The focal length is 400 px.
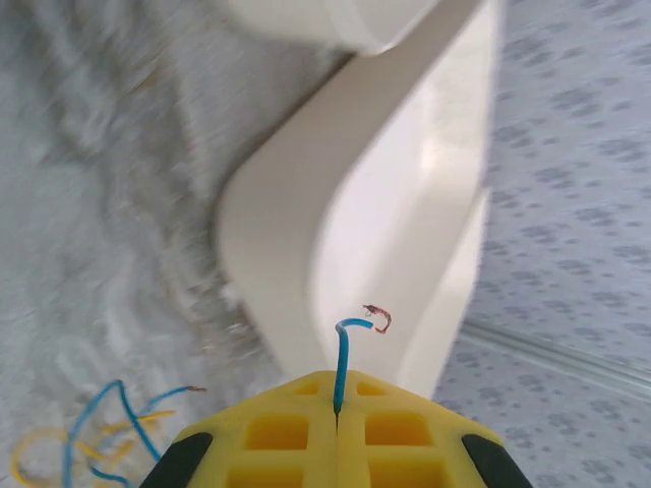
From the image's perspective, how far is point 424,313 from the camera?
414 mm

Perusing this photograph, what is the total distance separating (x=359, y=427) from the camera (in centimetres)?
6.6

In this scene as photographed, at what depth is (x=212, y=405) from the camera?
267 millimetres

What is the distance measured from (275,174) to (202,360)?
127 millimetres

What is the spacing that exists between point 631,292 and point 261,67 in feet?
2.27

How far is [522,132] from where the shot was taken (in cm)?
54.1

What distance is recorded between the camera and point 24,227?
143 mm

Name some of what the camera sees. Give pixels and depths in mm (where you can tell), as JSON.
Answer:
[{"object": "white tray wall", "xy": [387, 203], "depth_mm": 448}, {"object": "blue cable", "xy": [342, 356]}]

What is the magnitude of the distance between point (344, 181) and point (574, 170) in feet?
1.62

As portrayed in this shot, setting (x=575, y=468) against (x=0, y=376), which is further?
(x=575, y=468)

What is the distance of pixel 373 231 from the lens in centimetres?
43.4

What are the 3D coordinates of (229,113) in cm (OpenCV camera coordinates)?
(-5.5, -7.1, 21.6)

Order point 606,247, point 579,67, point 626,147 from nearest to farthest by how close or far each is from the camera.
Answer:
point 579,67 → point 626,147 → point 606,247

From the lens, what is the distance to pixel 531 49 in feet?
1.52

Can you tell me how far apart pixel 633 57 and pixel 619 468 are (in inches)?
26.42

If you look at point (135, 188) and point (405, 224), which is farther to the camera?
point (405, 224)

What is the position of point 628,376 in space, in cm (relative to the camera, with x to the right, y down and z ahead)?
(57.7, 25.6, 76.4)

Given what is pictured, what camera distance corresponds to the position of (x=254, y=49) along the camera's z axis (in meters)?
0.22
